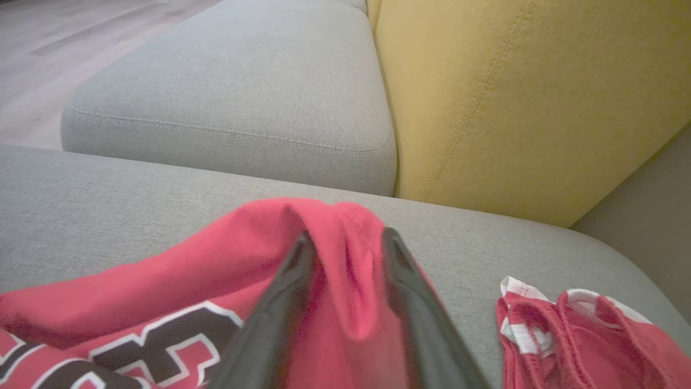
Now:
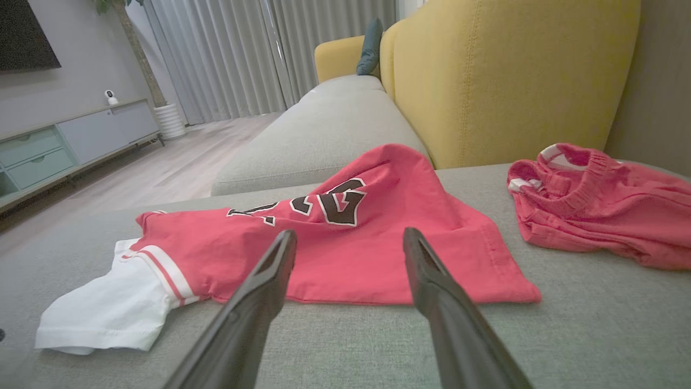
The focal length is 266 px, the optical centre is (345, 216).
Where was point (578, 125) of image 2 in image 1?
[583, 185]
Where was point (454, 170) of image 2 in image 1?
[426, 229]
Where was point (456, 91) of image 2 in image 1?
[466, 88]
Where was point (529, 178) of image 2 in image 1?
[536, 325]
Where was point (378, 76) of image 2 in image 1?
out of view
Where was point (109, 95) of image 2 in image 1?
out of view
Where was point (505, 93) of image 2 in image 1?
[528, 121]
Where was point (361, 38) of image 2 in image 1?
out of view
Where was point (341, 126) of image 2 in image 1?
[291, 62]
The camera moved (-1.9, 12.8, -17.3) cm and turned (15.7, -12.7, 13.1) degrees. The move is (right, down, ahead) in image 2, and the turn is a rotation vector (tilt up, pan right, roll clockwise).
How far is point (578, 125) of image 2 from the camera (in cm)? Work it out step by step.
Match in image 1: (583, 185)
Lens distortion: too large to triangulate
Depth by eye ≈ 47.2 cm
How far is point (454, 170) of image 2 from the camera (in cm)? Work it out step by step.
Match in image 1: (426, 229)
Lens distortion: small
With the camera's turn undone = (426, 229) rotated by (-15.7, 12.7, -13.1) degrees = (512, 280)
Shift in y = 280 − 170 = 110 px
Pixels from centre = 280 − 216 = 64 px
Depth = (focal length × move down − pixels from centre × move ahead) / shift = (266 × 12.8 − 64 × (-17.3)) / 110 = (3404.8 − (-1107.2)) / 110 = 4512 / 110 = 41.0 cm
